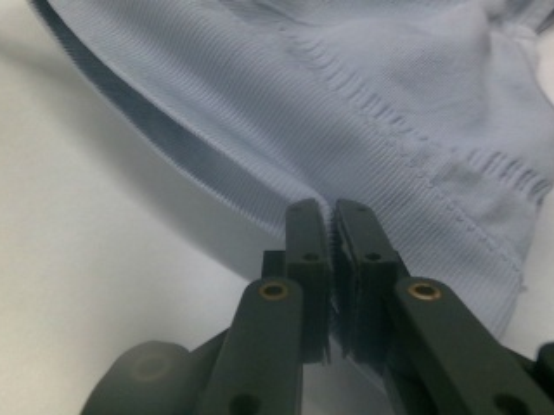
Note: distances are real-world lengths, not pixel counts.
The point at [371, 317] to the point at [115, 275], how far?
Approximately 97 mm.
Checking: how far is the point at [80, 315] from my camera right now?
Approximately 128 mm.
How far from the camera would you say the point at [371, 317] is?
Approximately 77 mm.
